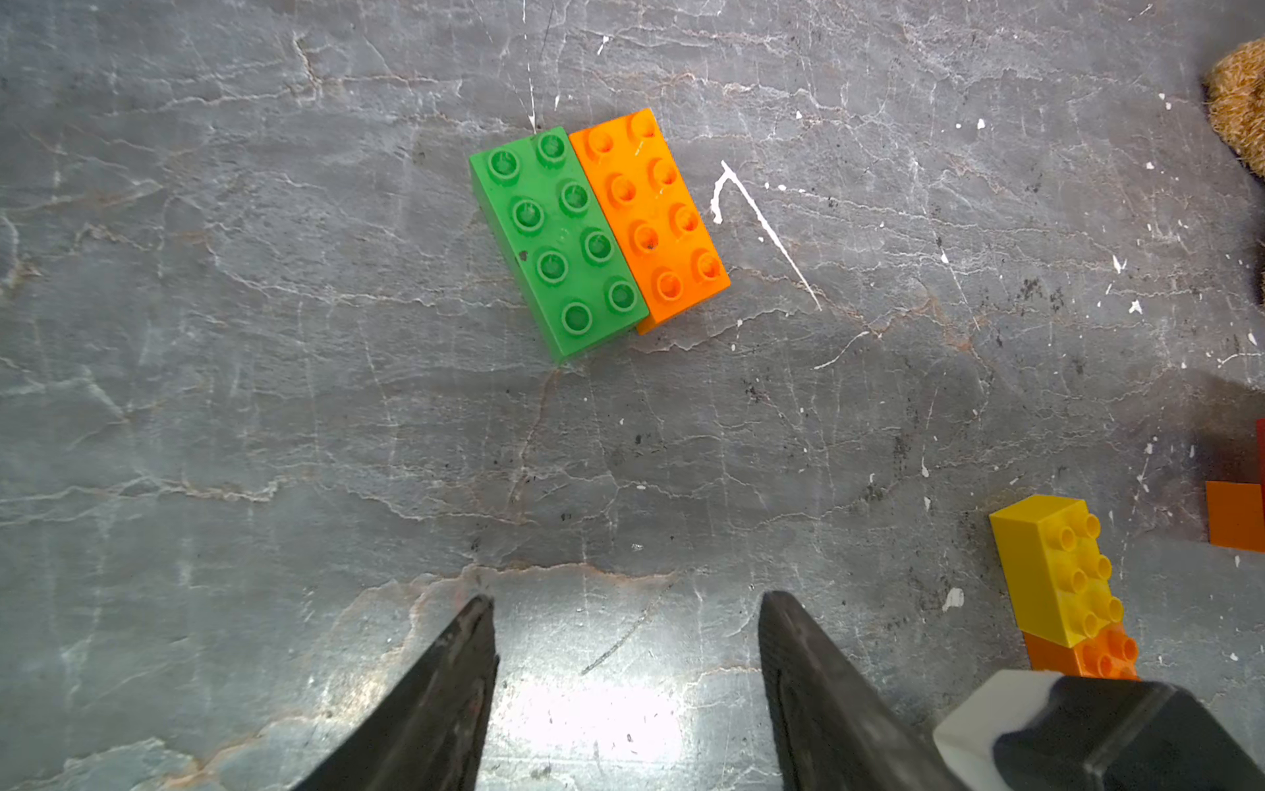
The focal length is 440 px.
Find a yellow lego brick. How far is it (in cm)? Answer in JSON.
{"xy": [1056, 567], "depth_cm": 17.8}
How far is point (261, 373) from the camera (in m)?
0.128
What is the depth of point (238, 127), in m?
0.134
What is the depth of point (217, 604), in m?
0.119
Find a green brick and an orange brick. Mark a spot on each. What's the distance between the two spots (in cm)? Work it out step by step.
Green brick: at (537, 202), depth ≈ 13.6 cm
Orange brick: at (1100, 657), depth ≈ 17.4 cm
Difference across the image ≈ 26.4 cm
Depth difference = 17.4 - 13.6 = 3.8 cm
Distance = √(difference across the image² + depth difference²) = √(26.4² + 3.8²) = 26.7 cm
